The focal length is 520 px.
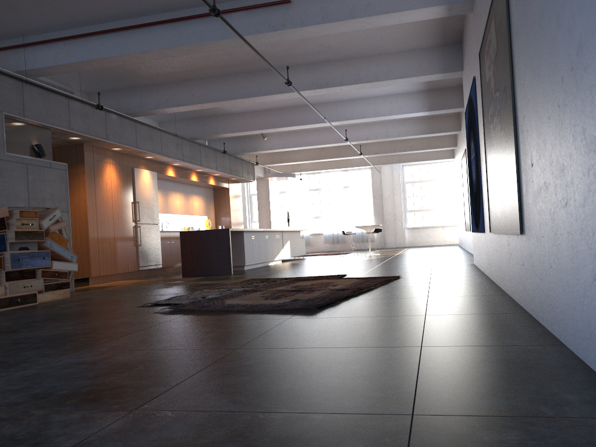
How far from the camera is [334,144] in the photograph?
15.7 meters

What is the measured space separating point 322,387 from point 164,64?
28.1ft

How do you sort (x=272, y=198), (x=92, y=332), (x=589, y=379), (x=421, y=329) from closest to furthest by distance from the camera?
1. (x=589, y=379)
2. (x=421, y=329)
3. (x=92, y=332)
4. (x=272, y=198)

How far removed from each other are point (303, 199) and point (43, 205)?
16924mm

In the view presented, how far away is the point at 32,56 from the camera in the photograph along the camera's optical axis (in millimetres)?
7811

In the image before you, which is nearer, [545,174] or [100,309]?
[545,174]

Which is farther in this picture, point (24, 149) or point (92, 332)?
point (24, 149)

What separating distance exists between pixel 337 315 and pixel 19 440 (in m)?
2.70

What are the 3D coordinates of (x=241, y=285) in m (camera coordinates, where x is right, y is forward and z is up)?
(-1.14, 7.55, -0.74)

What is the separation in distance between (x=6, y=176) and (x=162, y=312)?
13.4 feet

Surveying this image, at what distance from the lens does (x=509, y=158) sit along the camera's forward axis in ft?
13.8

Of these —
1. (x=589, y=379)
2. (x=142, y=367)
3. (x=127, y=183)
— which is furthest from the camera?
(x=127, y=183)

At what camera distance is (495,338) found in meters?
3.00

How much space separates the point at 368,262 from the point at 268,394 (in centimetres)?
993

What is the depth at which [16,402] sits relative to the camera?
2278mm

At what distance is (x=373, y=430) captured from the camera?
170cm

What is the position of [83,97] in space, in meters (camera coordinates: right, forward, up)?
(-4.94, 10.77, 2.87)

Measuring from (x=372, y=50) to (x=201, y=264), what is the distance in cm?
550

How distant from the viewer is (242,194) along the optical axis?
2505cm

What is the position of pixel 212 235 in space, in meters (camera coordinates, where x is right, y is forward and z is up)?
(-2.28, 10.90, -0.01)

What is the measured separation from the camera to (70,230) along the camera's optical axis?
8.63 meters

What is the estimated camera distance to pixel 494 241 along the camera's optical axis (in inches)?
230

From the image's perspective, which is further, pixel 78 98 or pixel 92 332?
pixel 78 98
